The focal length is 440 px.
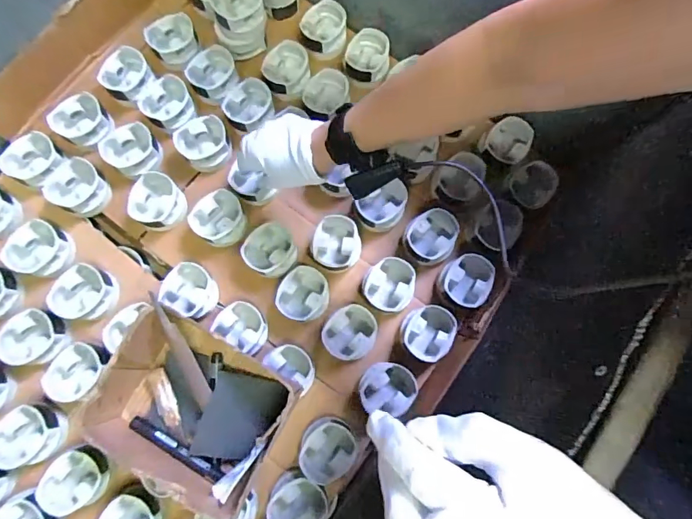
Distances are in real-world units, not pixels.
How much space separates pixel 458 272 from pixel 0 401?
64.8cm

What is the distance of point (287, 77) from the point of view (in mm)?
698

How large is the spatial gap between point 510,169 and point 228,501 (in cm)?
58.0

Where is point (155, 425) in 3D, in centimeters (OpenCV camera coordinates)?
(-23.8, 20.8, 55.2)

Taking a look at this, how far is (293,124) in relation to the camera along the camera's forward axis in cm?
52.8

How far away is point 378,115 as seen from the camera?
41.5 cm

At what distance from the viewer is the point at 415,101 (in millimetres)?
396

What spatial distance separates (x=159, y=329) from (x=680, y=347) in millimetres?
499

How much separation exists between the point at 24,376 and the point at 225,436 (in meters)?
0.311

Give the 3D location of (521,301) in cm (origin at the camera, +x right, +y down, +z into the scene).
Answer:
(24.4, 5.8, 61.4)

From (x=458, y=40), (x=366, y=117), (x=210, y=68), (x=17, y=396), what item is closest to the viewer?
(x=458, y=40)

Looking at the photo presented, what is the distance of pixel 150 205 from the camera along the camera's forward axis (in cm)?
64.4

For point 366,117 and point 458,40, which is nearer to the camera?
point 458,40

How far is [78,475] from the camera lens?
0.573 m

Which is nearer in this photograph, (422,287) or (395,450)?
(395,450)

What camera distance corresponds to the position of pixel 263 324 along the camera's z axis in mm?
623

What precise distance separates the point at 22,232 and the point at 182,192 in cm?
22.0

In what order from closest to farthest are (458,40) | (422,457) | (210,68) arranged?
(422,457), (458,40), (210,68)

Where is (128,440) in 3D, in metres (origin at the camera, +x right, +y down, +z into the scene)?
(-0.255, 0.212, 0.519)

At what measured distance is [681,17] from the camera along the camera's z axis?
0.680ft

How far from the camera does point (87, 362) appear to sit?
0.607 meters

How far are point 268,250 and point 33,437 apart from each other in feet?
1.279

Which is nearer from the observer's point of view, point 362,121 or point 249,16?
point 362,121
